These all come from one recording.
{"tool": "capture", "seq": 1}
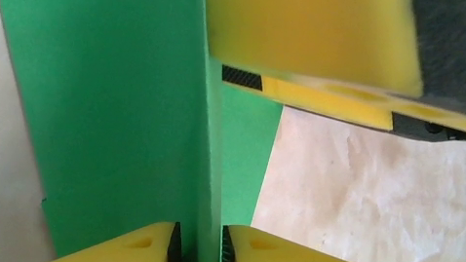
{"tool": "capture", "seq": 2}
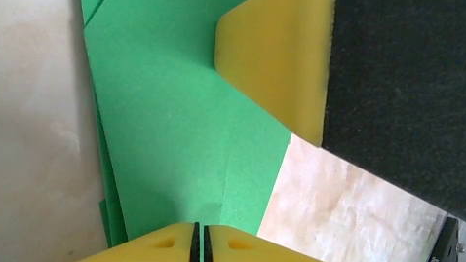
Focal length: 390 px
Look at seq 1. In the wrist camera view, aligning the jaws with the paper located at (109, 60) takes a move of 25 millimeters left and 37 millimeters up.
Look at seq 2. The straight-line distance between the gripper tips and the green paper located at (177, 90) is 39 millimeters.
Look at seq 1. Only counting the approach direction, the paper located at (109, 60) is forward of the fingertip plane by 26 millimeters.
